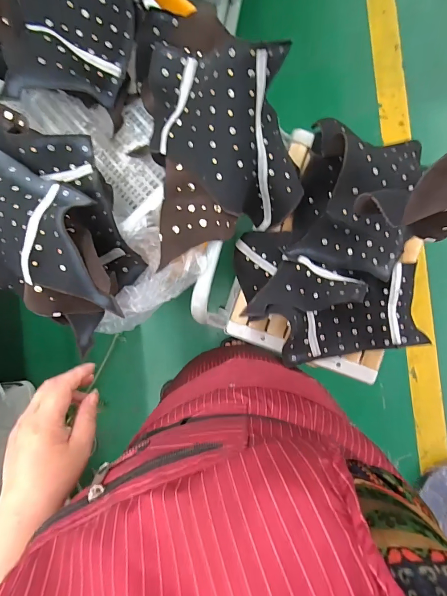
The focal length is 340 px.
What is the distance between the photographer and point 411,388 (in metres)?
1.119

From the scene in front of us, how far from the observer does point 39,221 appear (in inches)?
17.83

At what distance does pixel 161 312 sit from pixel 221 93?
810 millimetres

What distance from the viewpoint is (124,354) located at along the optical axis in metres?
1.151

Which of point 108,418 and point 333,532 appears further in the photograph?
point 108,418

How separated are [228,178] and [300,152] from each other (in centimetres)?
18.8

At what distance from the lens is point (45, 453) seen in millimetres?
297

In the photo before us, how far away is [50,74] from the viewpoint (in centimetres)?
53.0

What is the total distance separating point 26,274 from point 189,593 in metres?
0.432

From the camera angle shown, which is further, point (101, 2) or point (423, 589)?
point (101, 2)

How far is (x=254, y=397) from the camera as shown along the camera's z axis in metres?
0.347

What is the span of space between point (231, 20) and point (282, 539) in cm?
135.9

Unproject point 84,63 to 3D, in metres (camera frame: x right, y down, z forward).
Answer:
(-0.226, -0.380, 0.561)

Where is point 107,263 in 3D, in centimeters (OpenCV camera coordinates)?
(-18.1, -5.3, 54.0)

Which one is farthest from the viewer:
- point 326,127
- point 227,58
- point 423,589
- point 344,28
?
point 344,28

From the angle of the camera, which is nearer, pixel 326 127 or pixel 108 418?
pixel 326 127

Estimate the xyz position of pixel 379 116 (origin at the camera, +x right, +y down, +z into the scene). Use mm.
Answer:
(517, -597, 1138)

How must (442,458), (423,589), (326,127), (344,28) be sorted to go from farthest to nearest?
(344,28)
(442,458)
(326,127)
(423,589)

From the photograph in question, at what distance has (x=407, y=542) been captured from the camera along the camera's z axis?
153 mm

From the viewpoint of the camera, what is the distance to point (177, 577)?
15.9 cm

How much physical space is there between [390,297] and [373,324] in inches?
2.12

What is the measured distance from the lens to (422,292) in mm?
1121

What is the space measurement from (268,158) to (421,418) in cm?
100.9
